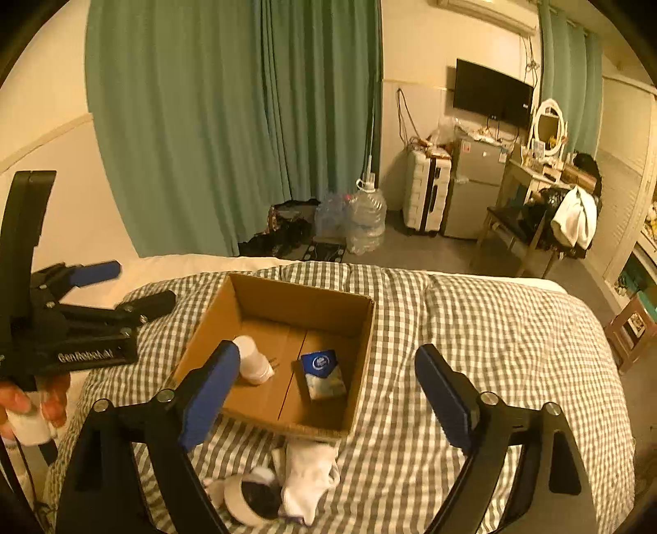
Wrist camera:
What distance is the checked quilt near [493, 329] from the camera at? (in centimetres) Answer in JSON.
Answer:
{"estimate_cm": 39.8}
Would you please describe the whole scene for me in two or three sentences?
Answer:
This is a bedroom seen from above a bed with a checked cover, where an open cardboard box holds a white bottle and a small blue-and-white packet. Black gripper jaws reach in from the lower edge, and a hand is visible at the left. Behind the bed are long curtains, a suitcase, a small fridge, a wall-mounted TV and a dressing table with a mirror.
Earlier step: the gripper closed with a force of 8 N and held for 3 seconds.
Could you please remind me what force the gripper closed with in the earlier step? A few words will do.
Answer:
A force of 8 N
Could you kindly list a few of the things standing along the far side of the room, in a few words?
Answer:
Large water jug, suitcase, small fridge, chair
Determine whether the surface at [123, 251] is positioned at a distance of less than 37 cm from the camera. Answer in JSON.
Answer:
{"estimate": false}
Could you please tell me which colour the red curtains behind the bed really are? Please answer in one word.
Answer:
Green
Distance from camera: which is greater, the surface at [240, 231] or the point near [304, 302]? Answer in JSON.
Answer:
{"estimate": "surface at [240, 231]"}
